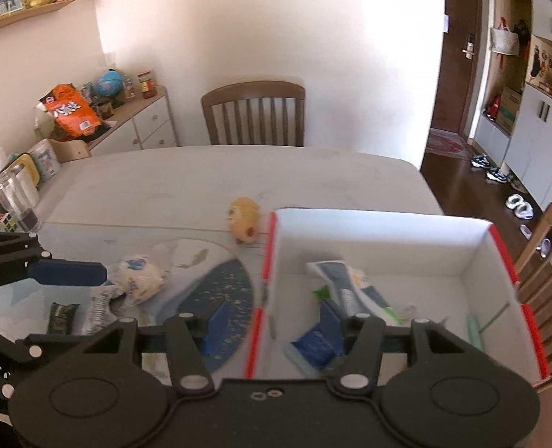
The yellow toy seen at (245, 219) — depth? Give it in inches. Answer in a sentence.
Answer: I'd estimate 15.4 inches.
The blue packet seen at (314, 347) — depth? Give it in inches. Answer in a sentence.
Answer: I'd estimate 10.6 inches.
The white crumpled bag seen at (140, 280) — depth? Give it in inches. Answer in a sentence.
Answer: I'd estimate 12.5 inches.
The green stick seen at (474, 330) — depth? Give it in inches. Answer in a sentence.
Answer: I'd estimate 10.2 inches.
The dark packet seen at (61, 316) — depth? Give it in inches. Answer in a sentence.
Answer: I'd estimate 11.2 inches.
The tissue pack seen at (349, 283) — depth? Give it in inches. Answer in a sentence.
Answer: I'd estimate 10.9 inches.
